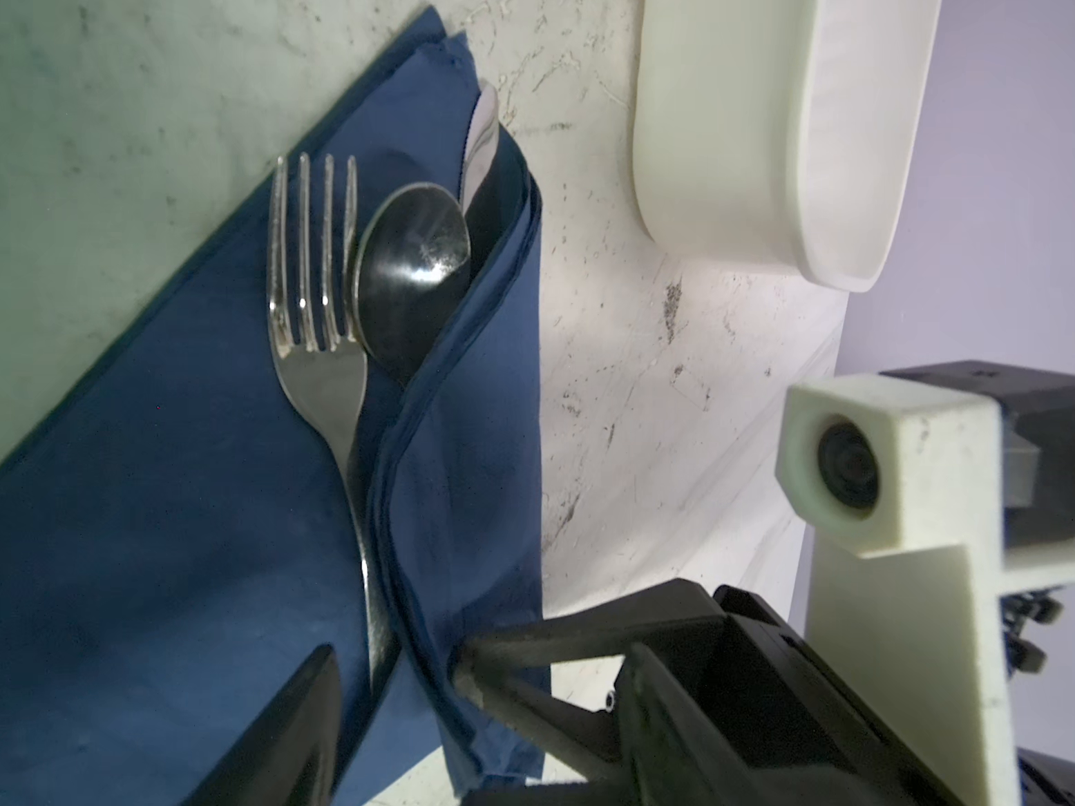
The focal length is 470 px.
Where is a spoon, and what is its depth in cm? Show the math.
Pixel: (412, 266)
Edges: (364, 343), (454, 198)
Apparent span = sqrt((454 - 364)^2 + (343 - 198)^2) = 171 px
Physical span: about 4.2 cm
Distance = focal length * physical span / apparent span = 470 * 4.2 / 171 = 11.5 cm
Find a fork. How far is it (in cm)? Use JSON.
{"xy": [320, 364], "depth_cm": 11.6}
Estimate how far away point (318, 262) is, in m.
0.11
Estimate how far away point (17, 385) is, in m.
0.08
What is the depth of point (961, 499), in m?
0.09
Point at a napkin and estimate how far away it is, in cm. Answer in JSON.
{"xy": [126, 591], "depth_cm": 9.6}
